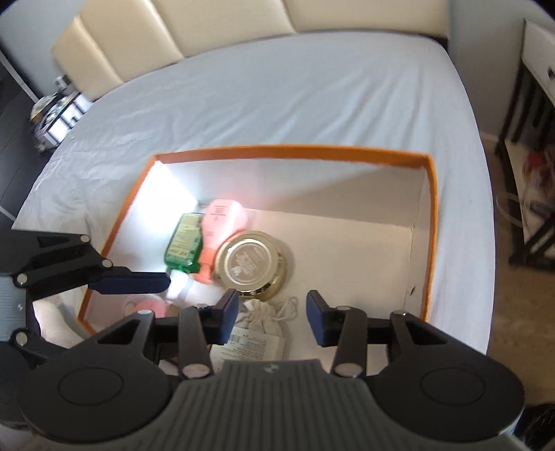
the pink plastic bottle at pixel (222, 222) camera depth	12 inches
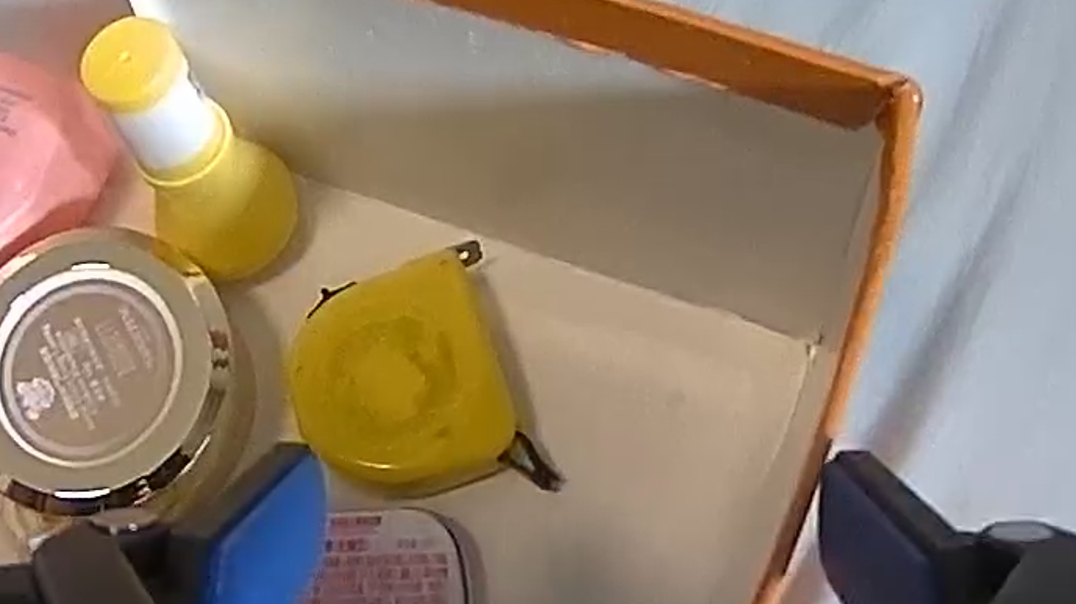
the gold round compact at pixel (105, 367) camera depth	11 inches
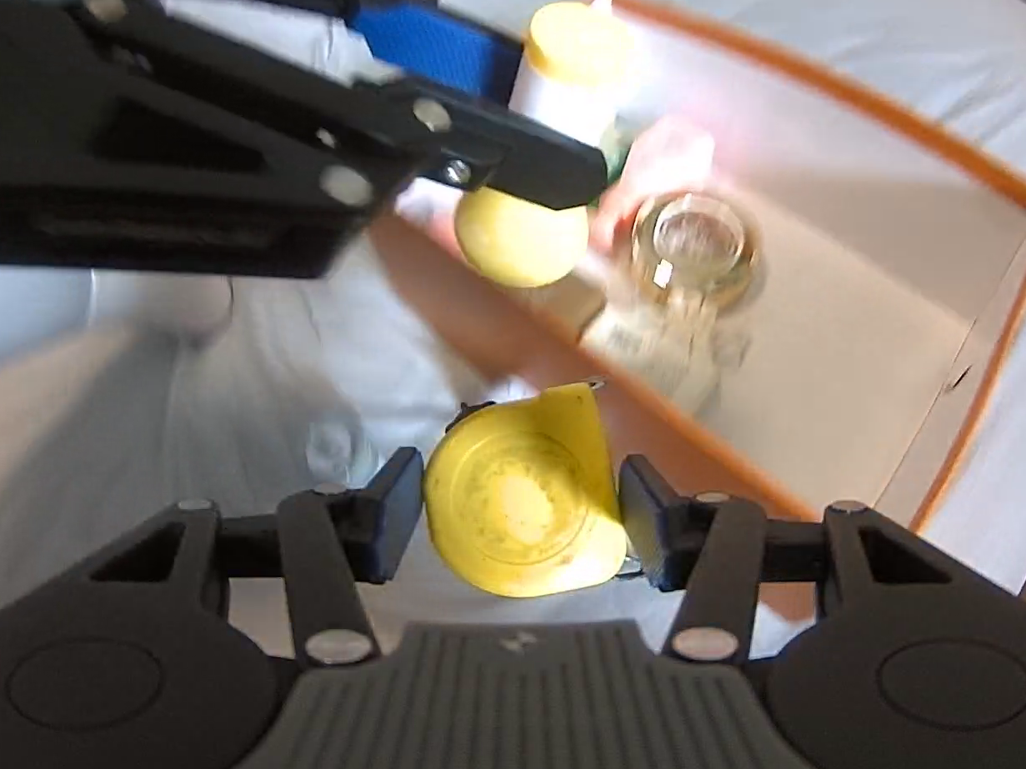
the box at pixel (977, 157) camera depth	10 inches
